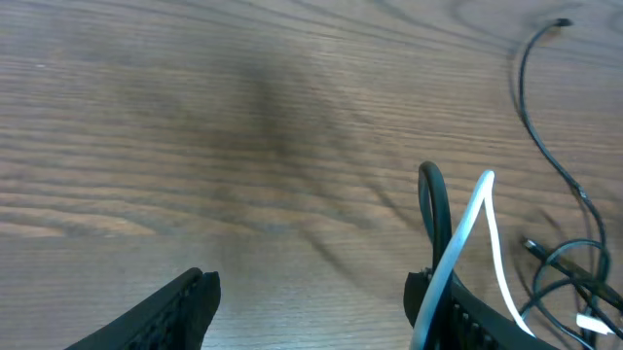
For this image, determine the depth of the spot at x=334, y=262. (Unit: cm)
26.0 centimetres.
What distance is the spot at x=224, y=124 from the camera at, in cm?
27.1 centimetres.
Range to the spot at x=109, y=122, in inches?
9.9 inches.
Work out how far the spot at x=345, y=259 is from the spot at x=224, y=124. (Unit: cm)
15.3 centimetres.
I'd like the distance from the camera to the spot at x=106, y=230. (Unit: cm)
23.2 centimetres.
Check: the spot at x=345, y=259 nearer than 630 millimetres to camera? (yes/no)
Yes.
